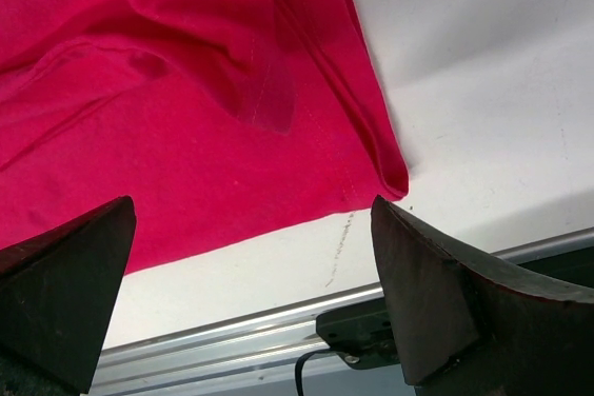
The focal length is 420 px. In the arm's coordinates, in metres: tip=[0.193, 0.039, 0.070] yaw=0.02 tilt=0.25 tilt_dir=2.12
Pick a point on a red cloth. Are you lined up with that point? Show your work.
Red cloth: pixel (166, 56)
Spot straight below the gripper: (268, 132)
Error right in the image ≈ -0.042 m
Error up in the image ≈ 0.035 m
Image right, in the arm's axes = (cos(yaw), sin(yaw)) = (cos(0.02), sin(0.02)) = (1.000, 0.020)
Image up, in the arm's axes = (-sin(yaw), cos(yaw)) = (-0.020, 1.000)
Move = error right × image right + error up × image up = -0.042 × (1.000, 0.020) + 0.035 × (-0.020, 1.000) = (-0.043, 0.034) m
New position = tip + move = (0.193, 0.039) + (-0.043, 0.034) = (0.150, 0.073) m
Length of the move = √((-0.043)² + 0.034²) = 0.055 m
Lined up (within 0.02 m)? 0.055 ≥ 0.02, so no
